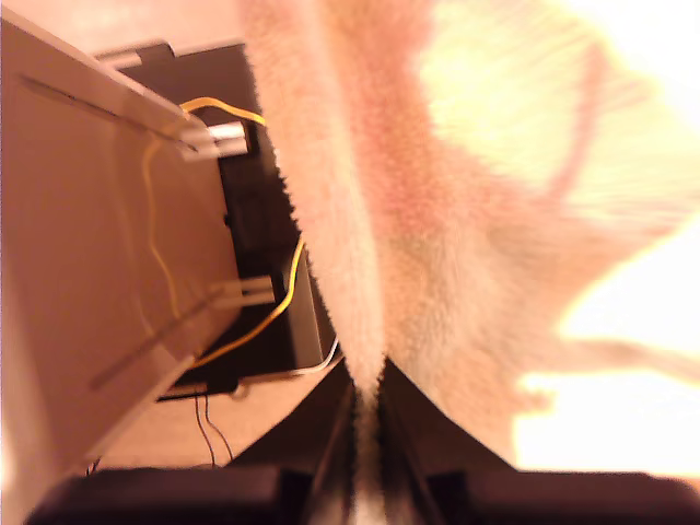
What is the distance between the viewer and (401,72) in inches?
5.15

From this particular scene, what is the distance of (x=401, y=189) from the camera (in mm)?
134

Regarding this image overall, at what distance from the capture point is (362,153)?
0.133 meters

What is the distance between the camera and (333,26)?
0.130 m

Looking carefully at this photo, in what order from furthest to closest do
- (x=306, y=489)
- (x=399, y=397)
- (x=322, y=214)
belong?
(x=322, y=214) > (x=399, y=397) > (x=306, y=489)

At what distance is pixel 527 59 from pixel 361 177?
5.3 centimetres

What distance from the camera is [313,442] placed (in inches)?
3.39

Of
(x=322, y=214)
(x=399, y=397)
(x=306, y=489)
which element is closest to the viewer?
(x=306, y=489)

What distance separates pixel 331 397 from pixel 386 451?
1.6cm

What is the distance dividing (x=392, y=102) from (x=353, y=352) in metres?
0.066

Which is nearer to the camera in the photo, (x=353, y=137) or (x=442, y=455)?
(x=442, y=455)

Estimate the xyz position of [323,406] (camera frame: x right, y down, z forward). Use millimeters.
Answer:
(-7, 29, 100)

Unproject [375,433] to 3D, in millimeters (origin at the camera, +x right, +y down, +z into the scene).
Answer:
(4, 38, 110)

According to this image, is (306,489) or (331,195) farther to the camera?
(331,195)

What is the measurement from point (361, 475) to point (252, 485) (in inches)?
2.14

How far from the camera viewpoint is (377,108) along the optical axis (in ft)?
0.433

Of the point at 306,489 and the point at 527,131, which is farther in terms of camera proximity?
the point at 527,131

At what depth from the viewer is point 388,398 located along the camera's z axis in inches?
4.08

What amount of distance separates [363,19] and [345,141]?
0.032 m

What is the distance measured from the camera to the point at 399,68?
0.429 ft

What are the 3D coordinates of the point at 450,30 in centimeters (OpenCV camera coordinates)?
(2.4, -6.0, 12.9)

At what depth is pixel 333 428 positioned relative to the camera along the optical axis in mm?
91
